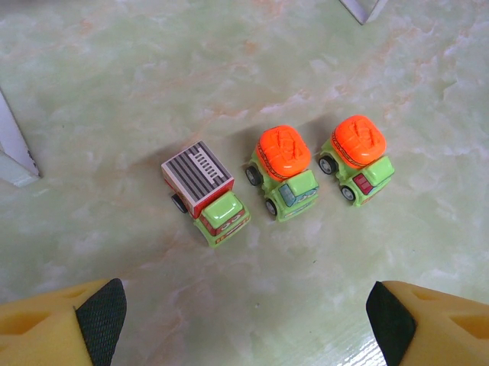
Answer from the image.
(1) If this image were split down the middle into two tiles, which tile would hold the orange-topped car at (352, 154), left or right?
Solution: Right.
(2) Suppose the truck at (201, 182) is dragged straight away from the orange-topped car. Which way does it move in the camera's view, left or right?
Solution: Left.
